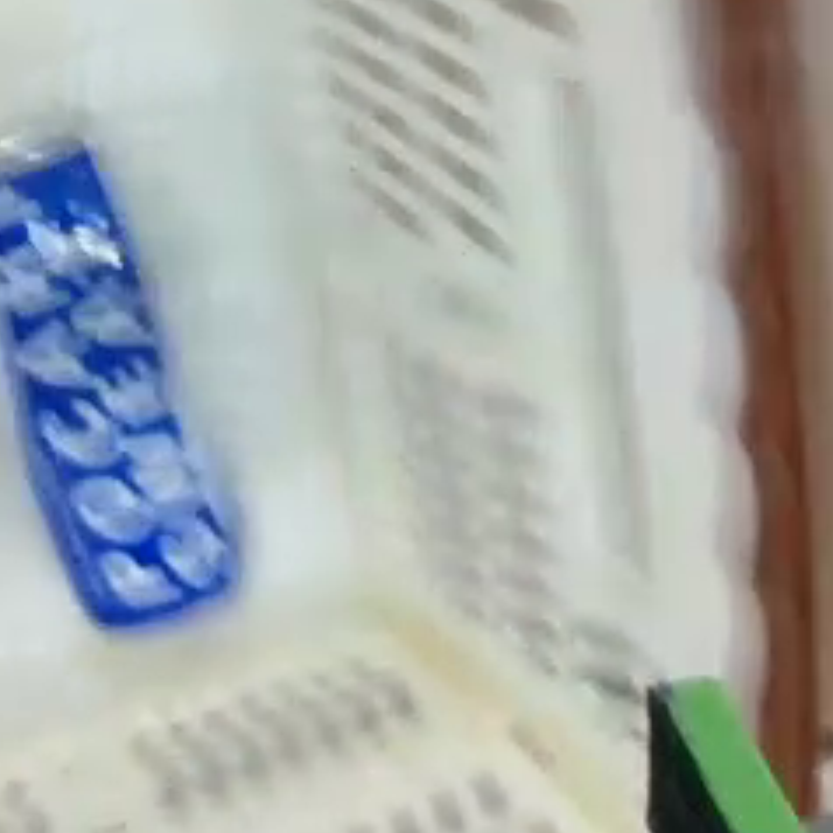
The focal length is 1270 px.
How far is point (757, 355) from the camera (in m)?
0.184
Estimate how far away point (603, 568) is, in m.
0.256
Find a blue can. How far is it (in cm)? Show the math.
Location: (89, 386)
Endpoints: (5, 157), (177, 616)
Size in the image = sqrt((177 - 5)**2 + (616 - 157)**2) = 490 px
Real size ~ 11.8 cm
Depth = focal length * real size / size in the image = 1270 * 11.8 / 490 = 30.6 cm
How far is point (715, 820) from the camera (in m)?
0.112
